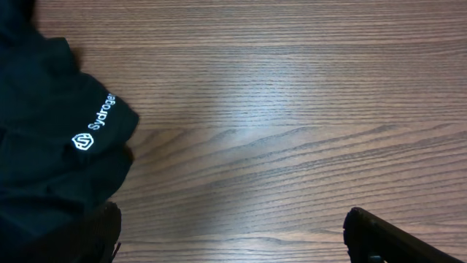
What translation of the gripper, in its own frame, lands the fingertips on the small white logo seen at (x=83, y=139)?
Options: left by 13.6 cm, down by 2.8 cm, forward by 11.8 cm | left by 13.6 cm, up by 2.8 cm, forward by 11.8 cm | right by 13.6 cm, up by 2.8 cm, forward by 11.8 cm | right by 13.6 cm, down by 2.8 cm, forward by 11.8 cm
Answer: left by 13.6 cm, down by 2.8 cm, forward by 11.8 cm
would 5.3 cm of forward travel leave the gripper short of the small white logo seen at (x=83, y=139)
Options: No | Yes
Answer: Yes
